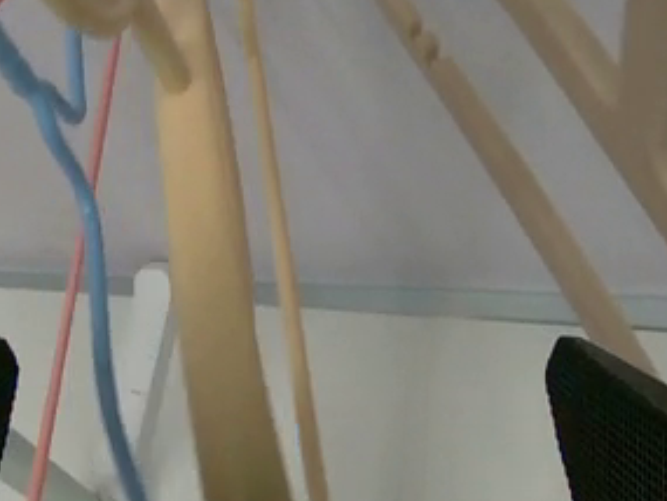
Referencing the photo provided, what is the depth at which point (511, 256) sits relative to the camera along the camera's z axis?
584 mm

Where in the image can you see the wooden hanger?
[230,495]

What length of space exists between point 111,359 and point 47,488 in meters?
0.157

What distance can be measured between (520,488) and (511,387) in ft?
0.214

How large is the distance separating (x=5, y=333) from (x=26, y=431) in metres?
0.089

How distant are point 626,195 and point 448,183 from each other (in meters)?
0.098

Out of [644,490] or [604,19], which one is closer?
[644,490]

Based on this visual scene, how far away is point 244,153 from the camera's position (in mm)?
533

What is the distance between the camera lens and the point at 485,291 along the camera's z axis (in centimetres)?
62.1

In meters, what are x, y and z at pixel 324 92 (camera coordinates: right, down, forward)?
(-0.005, -0.083, 0.478)

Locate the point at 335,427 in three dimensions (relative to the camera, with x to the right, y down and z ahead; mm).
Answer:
(1, 115, 598)

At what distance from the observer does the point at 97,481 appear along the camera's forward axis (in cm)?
58.8

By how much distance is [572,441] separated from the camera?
0.143 meters

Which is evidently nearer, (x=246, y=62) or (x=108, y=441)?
(x=246, y=62)

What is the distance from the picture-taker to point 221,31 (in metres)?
0.445

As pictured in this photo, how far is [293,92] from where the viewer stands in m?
0.482

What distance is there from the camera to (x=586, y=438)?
0.136 meters

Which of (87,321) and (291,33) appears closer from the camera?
(291,33)
